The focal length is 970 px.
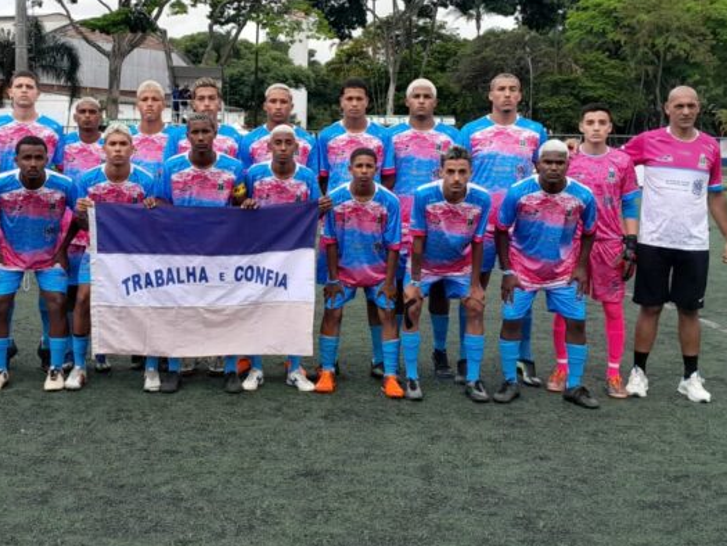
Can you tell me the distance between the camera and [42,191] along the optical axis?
5974 millimetres

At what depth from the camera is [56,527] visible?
13.4 ft

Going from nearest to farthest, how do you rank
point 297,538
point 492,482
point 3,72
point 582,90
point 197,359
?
point 297,538 < point 492,482 < point 197,359 < point 3,72 < point 582,90

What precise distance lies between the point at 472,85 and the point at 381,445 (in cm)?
3991

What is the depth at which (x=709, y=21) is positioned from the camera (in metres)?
45.8

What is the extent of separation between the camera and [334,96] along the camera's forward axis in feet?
186

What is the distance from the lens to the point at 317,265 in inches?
262

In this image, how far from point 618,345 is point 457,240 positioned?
4.37ft

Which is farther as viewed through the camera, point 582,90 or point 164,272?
point 582,90

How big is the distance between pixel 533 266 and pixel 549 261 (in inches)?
3.9

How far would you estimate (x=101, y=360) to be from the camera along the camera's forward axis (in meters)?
6.83

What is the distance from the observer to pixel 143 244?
6.27 m

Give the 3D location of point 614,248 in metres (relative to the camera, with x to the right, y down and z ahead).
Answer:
(1.66, -0.17, 6.73)

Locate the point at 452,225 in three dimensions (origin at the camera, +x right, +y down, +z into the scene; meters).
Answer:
(0.55, -0.31, 6.28)

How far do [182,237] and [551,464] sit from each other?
271cm

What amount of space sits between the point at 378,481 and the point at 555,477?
0.88 m

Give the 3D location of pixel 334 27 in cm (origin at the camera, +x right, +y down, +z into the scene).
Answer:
(-128, -1079, 4214)

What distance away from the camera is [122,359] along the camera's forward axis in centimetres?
703

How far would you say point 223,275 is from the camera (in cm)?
638

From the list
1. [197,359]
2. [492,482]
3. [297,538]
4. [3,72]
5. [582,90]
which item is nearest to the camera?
[297,538]

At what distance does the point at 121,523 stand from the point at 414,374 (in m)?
2.60

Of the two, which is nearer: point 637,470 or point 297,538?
point 297,538

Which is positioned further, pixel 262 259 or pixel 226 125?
pixel 226 125
